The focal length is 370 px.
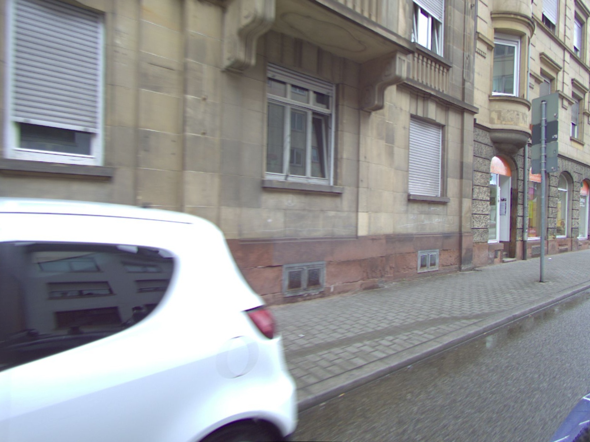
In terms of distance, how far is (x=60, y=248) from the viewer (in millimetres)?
1429

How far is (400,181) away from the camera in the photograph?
306 inches

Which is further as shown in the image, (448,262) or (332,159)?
(448,262)

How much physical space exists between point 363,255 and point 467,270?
4.16 metres

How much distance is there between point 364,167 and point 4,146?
5146 millimetres

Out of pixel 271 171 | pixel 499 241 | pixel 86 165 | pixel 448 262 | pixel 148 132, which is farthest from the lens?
pixel 499 241

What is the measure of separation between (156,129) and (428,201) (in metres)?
6.20

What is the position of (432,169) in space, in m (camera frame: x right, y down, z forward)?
(3.31, -1.18, 8.75)

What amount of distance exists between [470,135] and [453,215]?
6.93 ft

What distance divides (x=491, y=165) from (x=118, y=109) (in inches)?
401

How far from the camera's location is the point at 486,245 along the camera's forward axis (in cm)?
1022

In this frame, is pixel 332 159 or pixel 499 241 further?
pixel 499 241

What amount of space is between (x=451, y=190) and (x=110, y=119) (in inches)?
304

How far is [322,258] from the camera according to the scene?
604cm

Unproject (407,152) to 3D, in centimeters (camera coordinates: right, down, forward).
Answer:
(244, -142, 788)

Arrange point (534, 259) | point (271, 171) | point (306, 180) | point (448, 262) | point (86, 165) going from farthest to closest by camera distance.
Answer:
point (534, 259) → point (448, 262) → point (306, 180) → point (271, 171) → point (86, 165)

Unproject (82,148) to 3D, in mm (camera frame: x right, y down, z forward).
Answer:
(-2578, -845, 4477)

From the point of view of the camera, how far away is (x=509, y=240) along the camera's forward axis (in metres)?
11.8

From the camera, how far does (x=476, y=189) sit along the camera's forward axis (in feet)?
32.3

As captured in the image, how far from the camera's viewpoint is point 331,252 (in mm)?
6199

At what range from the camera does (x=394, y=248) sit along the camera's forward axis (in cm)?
751

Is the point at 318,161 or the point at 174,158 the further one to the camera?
the point at 318,161

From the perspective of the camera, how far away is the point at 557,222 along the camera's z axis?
13.8m
